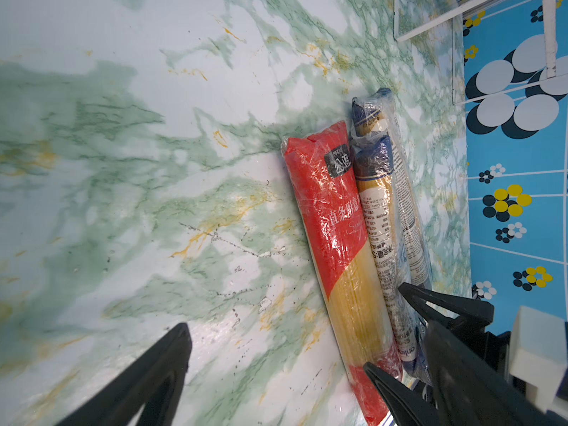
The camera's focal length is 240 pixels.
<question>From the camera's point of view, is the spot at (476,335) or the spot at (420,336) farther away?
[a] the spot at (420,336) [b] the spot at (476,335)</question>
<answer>[a] the spot at (420,336)</answer>
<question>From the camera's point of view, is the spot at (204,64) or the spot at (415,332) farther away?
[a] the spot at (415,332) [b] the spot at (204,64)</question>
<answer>[a] the spot at (415,332)</answer>
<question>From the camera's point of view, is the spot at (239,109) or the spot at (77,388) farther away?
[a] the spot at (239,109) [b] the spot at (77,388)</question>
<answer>[a] the spot at (239,109)</answer>
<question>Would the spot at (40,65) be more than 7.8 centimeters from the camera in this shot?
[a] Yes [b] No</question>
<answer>[a] Yes</answer>
